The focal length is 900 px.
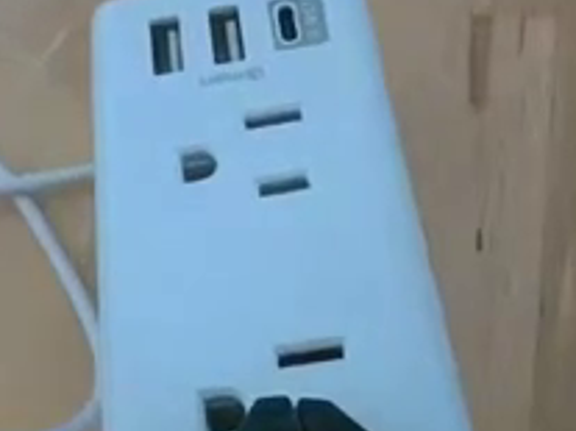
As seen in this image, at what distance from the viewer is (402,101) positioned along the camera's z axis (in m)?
0.19

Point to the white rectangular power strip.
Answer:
(268, 257)

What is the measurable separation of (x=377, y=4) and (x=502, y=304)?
0.08m

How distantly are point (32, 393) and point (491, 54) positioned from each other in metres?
0.12

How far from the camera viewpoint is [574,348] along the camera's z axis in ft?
0.49

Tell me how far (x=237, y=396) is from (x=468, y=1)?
0.423ft

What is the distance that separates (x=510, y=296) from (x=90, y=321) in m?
0.07

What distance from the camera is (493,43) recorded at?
0.20 metres

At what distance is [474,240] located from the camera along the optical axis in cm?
16.6

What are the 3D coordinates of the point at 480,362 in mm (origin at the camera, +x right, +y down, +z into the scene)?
(32, 25, 151)

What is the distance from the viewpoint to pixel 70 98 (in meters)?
0.20

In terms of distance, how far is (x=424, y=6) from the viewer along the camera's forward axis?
20.7 centimetres

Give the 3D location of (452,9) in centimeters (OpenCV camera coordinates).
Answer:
(3.6, -4.5, 20.6)

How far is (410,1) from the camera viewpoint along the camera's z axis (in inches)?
8.20

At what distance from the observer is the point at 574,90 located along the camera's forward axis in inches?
7.40
